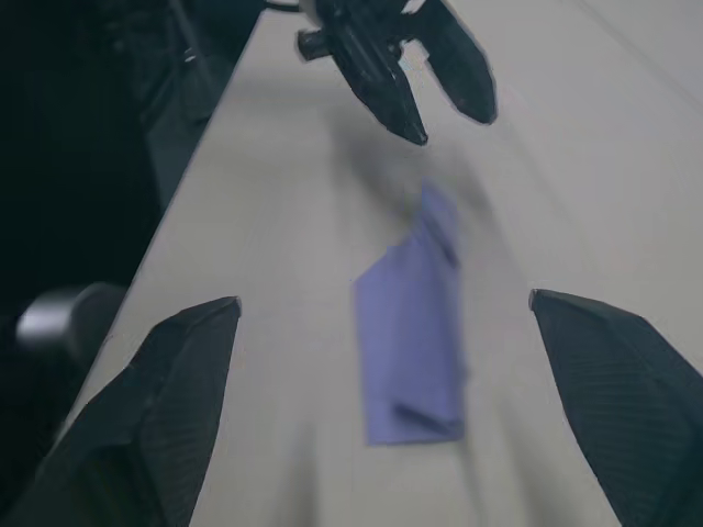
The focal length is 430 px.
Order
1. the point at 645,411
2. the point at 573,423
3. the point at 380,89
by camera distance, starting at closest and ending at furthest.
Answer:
the point at 645,411
the point at 573,423
the point at 380,89

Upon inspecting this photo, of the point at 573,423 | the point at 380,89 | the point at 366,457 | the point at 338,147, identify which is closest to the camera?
the point at 573,423

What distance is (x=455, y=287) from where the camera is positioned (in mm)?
207

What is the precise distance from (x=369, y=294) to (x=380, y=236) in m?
0.039

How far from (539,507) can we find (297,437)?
8.6 centimetres

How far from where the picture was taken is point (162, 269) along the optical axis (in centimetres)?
21.2

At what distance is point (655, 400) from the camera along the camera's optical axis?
6.2cm

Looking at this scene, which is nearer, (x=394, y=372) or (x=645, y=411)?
(x=645, y=411)

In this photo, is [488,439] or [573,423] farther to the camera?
[488,439]

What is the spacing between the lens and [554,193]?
258 mm

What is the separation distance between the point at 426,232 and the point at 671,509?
0.179 meters

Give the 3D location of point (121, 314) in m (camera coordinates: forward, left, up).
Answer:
(0.203, 0.109, -0.026)

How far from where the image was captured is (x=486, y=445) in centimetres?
15.6

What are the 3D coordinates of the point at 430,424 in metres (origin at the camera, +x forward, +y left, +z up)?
(0.161, -0.030, -0.062)

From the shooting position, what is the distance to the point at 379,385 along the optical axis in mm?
172

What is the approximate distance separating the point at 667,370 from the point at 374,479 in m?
0.110

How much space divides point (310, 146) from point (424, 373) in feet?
0.558

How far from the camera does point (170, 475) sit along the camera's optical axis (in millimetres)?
63

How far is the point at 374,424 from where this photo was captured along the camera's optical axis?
0.527ft

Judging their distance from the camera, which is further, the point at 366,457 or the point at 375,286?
the point at 375,286

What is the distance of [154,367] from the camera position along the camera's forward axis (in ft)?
0.216

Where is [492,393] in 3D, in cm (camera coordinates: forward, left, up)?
(17.0, -5.6, -5.3)

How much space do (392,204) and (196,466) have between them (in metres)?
0.193
